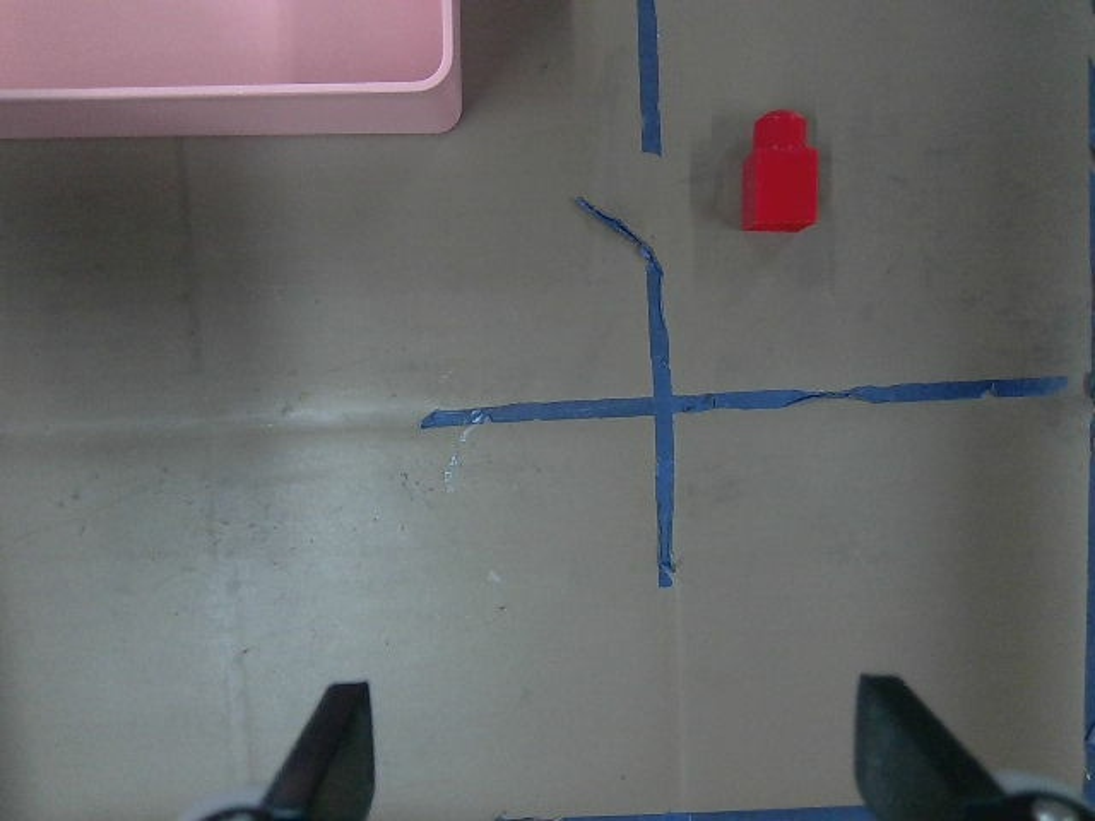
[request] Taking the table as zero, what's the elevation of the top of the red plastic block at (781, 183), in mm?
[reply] 32 mm.
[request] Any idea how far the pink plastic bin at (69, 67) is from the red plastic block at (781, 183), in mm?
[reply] 379 mm.
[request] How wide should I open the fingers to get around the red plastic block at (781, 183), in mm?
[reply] 35 mm.
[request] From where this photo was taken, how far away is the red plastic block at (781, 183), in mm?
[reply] 393 mm.
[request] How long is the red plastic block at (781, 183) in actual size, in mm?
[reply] 60 mm.
